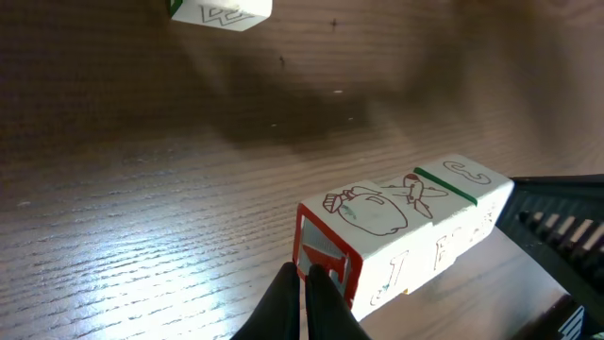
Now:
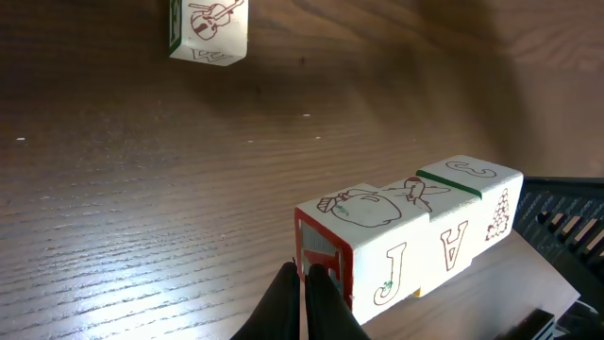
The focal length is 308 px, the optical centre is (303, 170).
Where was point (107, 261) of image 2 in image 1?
[108, 274]
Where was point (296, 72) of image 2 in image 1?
[327, 38]
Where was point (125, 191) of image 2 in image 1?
[125, 191]
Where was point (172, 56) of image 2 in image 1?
[175, 18]
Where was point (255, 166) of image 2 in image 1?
[279, 155]
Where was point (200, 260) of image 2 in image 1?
[218, 266]
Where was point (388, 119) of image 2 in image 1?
[428, 95]
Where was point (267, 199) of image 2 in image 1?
[293, 193]
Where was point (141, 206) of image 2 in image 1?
[145, 208]
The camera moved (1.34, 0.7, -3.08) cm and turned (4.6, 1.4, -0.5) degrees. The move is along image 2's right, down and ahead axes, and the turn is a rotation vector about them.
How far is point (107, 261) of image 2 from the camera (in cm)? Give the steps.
Same point in image 1: (108, 274)
Lens distortion: small
With the camera's turn undone = (108, 274) rotated by (-4.6, -1.4, 0.5) degrees = (90, 303)
Parallax in y = 303 − 261 = 42 px
Pixels from centre = 303 − 170 = 133 px
Depth = (focal length × move down − pixels from centre × move ahead) ÷ parallax = (308 × 0.7 − 133 × (-3.08)) ÷ 42 = (215.6 − (-409.64)) ÷ 42 = 625.24 ÷ 42 = 14.9 cm
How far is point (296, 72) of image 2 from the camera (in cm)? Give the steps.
Same point in image 1: (327, 38)
Lens distortion: small
With the camera's turn undone = (327, 38) rotated by (-4.6, -1.4, 0.5) degrees = (320, 67)
Parallax in x = 320 − 296 = 24 px
Pixels from centre = 320 − 303 = 17 px
Depth = (focal length × move right − pixels from centre × move ahead) ÷ parallax = (308 × 1.34 − 17 × (-3.08)) ÷ 24 = (412.72 − (-52.36)) ÷ 24 = 465.08 ÷ 24 = 19.4 cm
